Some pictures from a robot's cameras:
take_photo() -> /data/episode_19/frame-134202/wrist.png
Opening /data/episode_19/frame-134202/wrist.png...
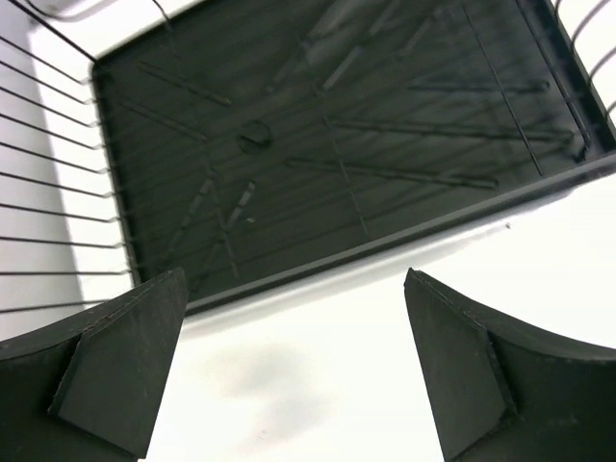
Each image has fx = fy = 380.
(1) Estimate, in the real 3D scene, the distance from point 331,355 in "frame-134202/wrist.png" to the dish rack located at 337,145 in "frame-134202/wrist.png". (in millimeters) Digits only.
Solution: 197
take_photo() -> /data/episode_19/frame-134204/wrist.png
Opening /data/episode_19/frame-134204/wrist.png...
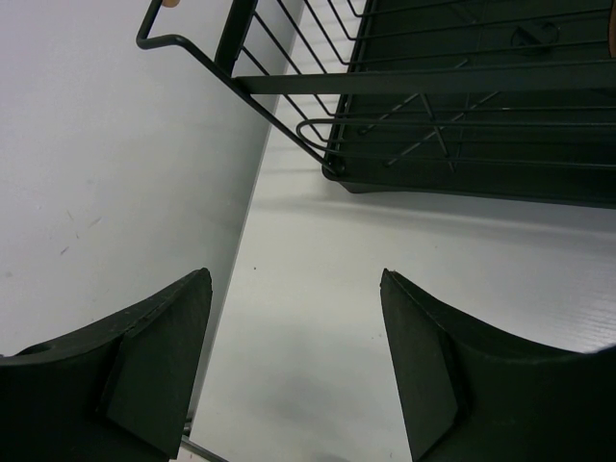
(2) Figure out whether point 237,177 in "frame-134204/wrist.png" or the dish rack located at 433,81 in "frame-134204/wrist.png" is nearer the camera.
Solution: dish rack located at 433,81 in "frame-134204/wrist.png"
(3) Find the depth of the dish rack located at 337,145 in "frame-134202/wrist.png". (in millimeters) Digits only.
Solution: 354
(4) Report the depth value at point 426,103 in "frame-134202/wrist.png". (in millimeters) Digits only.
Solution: 336
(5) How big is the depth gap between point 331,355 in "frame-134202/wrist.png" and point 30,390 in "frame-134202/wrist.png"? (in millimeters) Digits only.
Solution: 284
